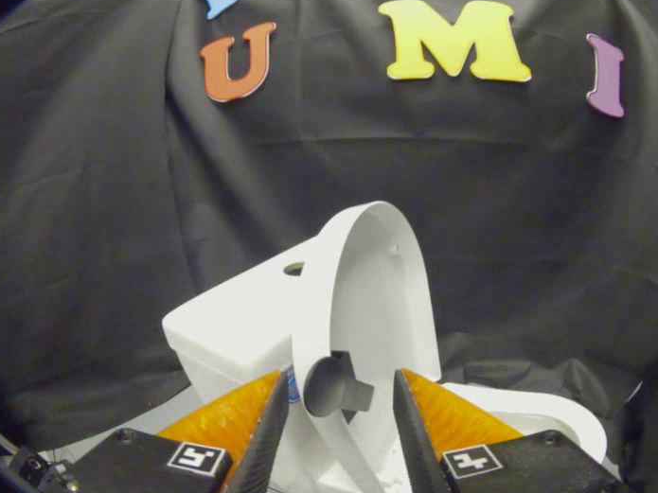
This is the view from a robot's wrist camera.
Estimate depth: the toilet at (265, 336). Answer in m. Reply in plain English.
In camera coordinates, the toilet at (265, 336) has a depth of 0.227 m.
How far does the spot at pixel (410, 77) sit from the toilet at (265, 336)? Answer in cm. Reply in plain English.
Between the toilet at (265, 336) and the spot at pixel (410, 77), the distance is 85.2 cm.
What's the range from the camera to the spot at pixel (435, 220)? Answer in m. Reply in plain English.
The spot at pixel (435, 220) appears at a camera distance of 0.888 m.
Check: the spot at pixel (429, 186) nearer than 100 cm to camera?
Yep
